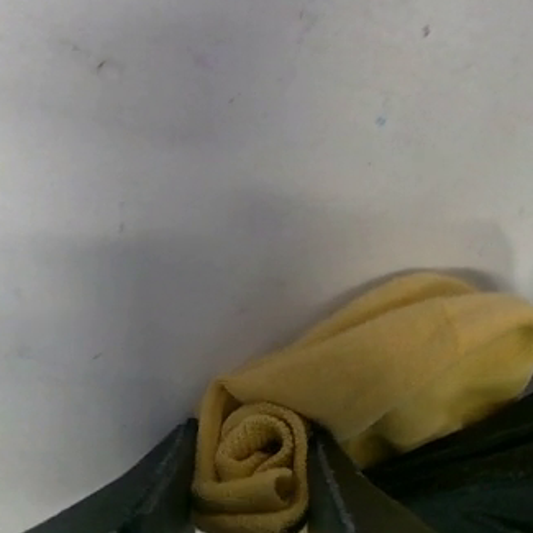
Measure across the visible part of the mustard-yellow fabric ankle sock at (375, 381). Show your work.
Physical span ≈ 8.1 cm
Endpoints: (196, 524), (487, 292)
Apparent span = √((487 − 196)² + (524 − 292)²) = 372 px
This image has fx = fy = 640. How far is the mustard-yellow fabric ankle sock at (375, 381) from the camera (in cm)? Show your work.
Depth = focal length × physical span / apparent span = 640 × 8.1 / 372 = 13.9 cm
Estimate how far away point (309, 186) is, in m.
0.127
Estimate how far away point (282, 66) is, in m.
0.113
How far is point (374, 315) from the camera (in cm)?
14.2
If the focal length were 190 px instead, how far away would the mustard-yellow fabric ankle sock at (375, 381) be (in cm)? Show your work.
Depth = focal length × physical span / apparent span = 190 × 8.1 / 372 = 4.1 cm
